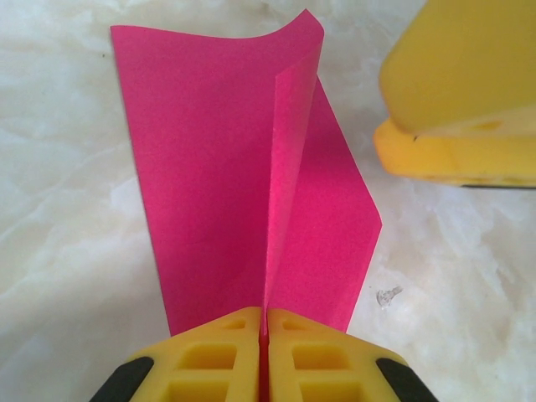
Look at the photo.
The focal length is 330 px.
In the direction the fingers point, how far is the paper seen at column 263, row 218 ahead of the jaws in m?
approx. 0.040 meters

